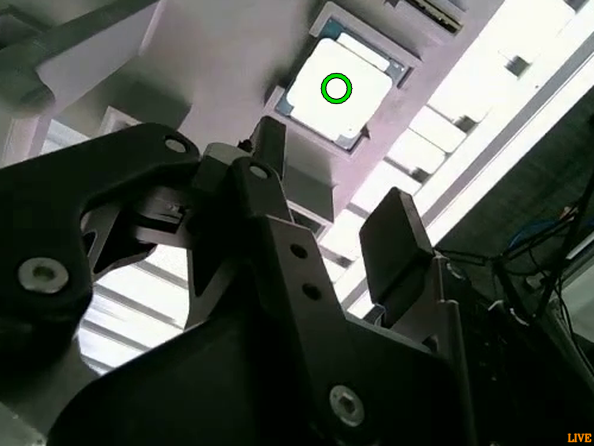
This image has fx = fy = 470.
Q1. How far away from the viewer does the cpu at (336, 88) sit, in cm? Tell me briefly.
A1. Seen from the camera, the cpu at (336, 88) lies at a depth of 23.6 cm.

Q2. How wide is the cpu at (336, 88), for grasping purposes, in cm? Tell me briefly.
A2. The cpu at (336, 88) has a width of 4.3 cm.

